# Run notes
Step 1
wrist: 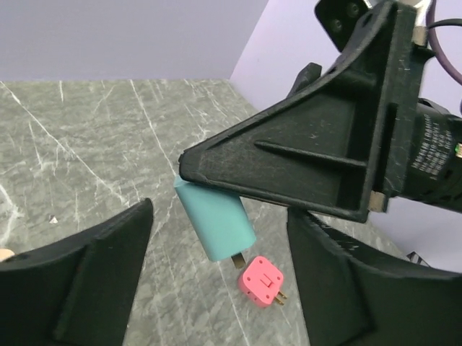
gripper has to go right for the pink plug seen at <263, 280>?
yep
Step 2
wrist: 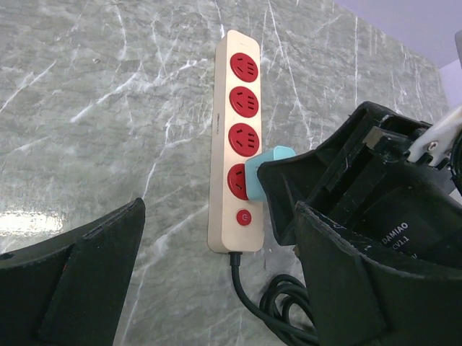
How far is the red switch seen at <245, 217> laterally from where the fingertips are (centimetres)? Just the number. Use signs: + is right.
1.9
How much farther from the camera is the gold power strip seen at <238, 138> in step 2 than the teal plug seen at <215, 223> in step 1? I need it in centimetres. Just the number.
15.4
